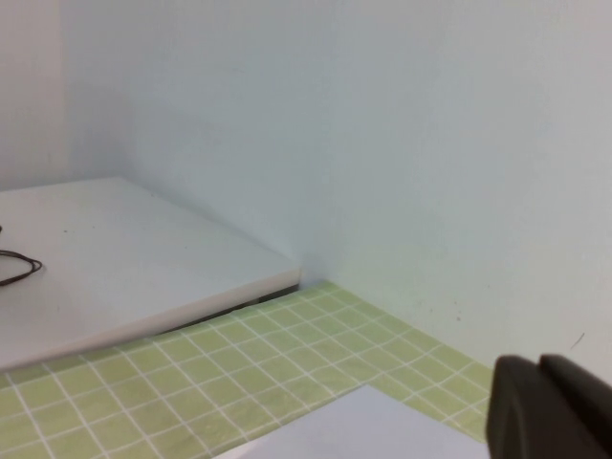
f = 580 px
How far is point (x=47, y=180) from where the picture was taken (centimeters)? 138.9
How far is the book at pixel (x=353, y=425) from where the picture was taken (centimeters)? 57.9
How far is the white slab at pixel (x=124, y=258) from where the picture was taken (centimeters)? 93.9
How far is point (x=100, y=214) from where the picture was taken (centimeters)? 111.9
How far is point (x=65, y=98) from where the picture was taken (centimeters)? 136.6
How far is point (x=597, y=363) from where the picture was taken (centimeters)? 61.0
